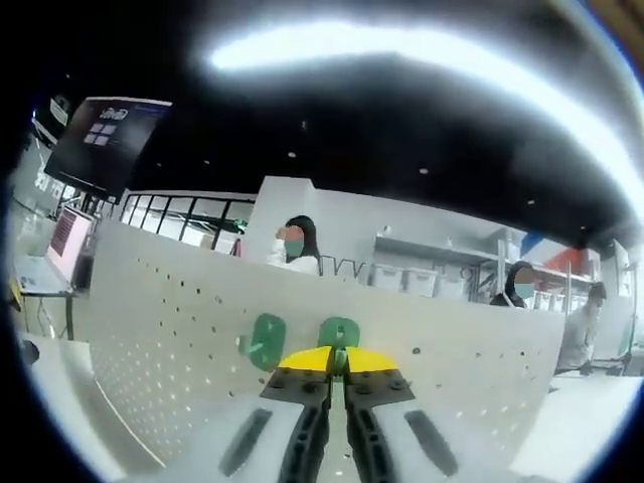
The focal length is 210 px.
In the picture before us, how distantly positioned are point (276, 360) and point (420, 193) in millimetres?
2852

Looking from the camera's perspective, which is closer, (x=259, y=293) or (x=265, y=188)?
(x=259, y=293)

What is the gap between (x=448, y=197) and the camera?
250.6 cm

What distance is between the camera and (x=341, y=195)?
2.920 metres

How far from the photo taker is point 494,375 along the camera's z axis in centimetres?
10.6

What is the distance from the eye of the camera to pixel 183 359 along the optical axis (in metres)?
0.141

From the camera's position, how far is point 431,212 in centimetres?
265.8

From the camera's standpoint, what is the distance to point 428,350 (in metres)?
0.122

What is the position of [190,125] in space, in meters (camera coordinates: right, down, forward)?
(-1.935, -1.645, 2.051)

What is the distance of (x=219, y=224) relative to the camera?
12.044 feet

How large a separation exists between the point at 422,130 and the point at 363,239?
1.504m

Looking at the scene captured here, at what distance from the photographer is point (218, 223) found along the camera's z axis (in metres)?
3.687

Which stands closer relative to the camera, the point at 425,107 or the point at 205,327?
the point at 205,327

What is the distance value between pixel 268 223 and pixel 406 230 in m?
1.799

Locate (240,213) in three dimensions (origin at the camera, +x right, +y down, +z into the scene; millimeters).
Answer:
(-1716, -608, 3663)

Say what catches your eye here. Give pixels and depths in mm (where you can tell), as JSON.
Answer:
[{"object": "plate", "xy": [161, 341], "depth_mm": 148}, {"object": "monitor", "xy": [101, 141]}]

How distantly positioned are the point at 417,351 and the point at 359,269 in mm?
2476

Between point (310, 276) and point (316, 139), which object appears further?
point (316, 139)
